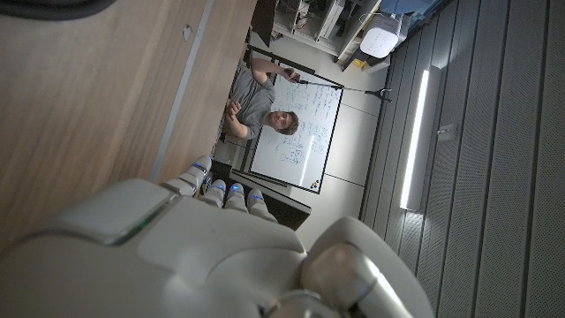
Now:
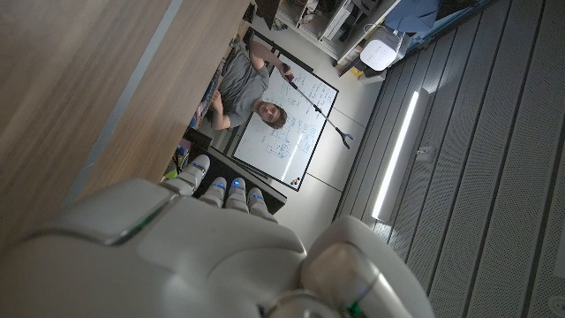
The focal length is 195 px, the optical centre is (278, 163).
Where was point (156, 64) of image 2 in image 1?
[177, 121]
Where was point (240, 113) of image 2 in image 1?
[252, 126]
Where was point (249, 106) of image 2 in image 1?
[258, 120]
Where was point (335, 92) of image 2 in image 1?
[341, 88]
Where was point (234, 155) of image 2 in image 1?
[251, 169]
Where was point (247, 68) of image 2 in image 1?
[251, 84]
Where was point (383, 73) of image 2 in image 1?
[387, 59]
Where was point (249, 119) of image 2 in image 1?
[260, 132]
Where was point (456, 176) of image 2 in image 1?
[486, 150]
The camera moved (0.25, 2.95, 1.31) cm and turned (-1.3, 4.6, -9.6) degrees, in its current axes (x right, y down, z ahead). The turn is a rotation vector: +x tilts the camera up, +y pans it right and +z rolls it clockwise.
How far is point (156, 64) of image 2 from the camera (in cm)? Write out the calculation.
Same point in image 1: (177, 121)
Lens distortion: small, but non-square pixels can throw off triangulation
Depth ≈ 24.4 cm
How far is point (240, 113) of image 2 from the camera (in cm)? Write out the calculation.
Same point in image 1: (252, 126)
Lens distortion: small
Corrected for the turn = (252, 126) rotated by (1.3, -4.6, 9.6) degrees = (243, 116)
Parallax in x = 243 − 240 = 3 px, too small to triangulate
Depth ≈ 172.0 cm
